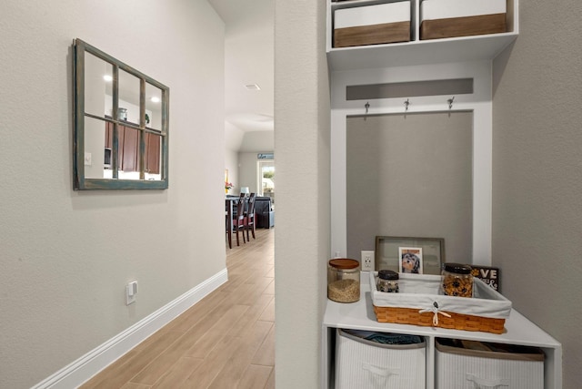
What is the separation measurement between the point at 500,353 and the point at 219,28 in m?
3.70

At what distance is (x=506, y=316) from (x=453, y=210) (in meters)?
0.55

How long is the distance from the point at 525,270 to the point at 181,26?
299 centimetres

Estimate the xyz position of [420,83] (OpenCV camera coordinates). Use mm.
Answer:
(639, -547, 1516)

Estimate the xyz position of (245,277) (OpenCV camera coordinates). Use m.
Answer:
(-0.57, 1.03, 3.81)

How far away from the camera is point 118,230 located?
2.01m

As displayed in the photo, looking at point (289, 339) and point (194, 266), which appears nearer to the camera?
point (289, 339)

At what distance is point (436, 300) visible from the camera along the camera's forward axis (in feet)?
3.68

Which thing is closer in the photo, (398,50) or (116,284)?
(398,50)

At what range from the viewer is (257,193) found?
11.8m

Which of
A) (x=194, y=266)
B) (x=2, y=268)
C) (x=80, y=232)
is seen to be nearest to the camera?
(x=2, y=268)

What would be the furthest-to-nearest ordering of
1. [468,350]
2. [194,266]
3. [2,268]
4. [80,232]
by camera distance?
[194,266]
[80,232]
[2,268]
[468,350]

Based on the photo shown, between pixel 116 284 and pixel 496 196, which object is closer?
pixel 496 196

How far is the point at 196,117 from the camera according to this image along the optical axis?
3.01 meters

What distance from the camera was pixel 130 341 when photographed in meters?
2.10

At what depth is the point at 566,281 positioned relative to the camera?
37.2 inches

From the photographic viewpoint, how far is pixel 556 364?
0.99 meters

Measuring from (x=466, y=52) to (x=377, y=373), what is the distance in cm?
139

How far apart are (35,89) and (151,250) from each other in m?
1.29

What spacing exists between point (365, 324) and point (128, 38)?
227 centimetres

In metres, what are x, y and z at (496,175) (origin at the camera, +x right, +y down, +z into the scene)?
(0.92, -0.09, 1.38)

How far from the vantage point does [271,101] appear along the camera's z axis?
706 cm

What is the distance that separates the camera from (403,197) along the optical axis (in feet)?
5.05
